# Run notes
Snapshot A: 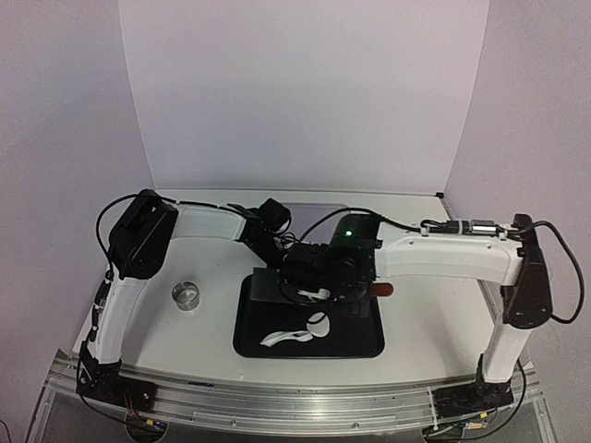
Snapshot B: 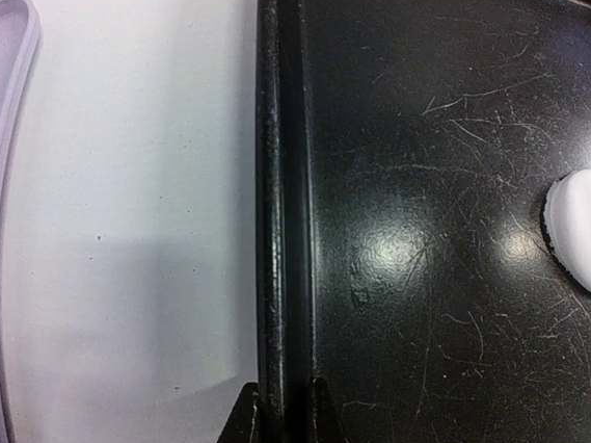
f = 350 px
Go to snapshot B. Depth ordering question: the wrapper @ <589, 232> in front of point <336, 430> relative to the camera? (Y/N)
N.
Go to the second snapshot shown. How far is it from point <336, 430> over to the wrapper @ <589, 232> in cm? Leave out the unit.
10.6
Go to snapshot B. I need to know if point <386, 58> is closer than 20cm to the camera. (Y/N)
Y.
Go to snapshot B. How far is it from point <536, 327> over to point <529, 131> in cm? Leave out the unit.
7.1
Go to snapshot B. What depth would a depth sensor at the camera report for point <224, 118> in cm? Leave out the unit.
11.4
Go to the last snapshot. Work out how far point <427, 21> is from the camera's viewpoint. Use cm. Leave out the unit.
11.9
